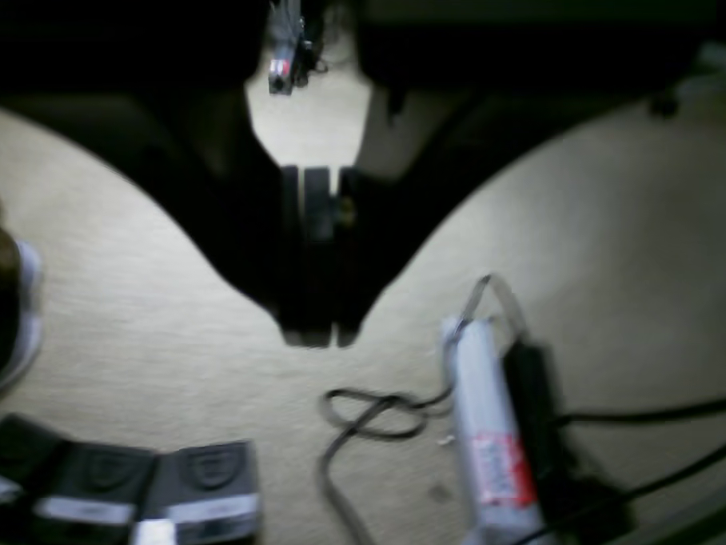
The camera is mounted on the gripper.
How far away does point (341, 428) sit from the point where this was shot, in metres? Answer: Around 0.609 m.
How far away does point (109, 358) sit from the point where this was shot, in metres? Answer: Around 0.618 m.
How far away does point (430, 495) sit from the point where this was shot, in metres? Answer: Around 0.567 m.
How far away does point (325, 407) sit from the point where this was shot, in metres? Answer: Around 0.626 m.
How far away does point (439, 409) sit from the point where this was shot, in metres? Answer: Around 0.652 m.
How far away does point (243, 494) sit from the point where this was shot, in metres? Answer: Around 0.496 m.
